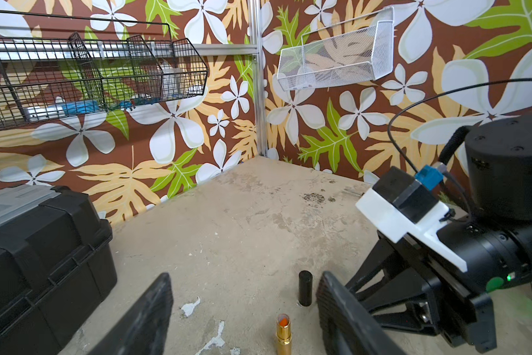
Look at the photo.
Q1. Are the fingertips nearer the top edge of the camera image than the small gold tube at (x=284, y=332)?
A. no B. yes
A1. B. yes

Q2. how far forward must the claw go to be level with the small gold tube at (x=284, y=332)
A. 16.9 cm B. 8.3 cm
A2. B. 8.3 cm

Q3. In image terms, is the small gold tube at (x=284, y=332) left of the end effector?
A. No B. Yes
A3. A. No

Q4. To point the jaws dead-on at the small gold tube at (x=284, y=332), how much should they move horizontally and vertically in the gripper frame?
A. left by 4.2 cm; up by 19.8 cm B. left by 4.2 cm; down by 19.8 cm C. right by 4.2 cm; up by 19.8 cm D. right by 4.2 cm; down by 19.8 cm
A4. D. right by 4.2 cm; down by 19.8 cm

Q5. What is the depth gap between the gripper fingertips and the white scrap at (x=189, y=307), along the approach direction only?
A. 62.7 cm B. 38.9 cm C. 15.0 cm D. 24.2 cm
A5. C. 15.0 cm

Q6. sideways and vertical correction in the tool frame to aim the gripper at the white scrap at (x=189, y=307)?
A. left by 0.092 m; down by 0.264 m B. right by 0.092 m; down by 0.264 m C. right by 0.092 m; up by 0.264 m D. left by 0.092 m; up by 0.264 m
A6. A. left by 0.092 m; down by 0.264 m

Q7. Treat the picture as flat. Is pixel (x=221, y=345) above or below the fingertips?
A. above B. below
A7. B. below

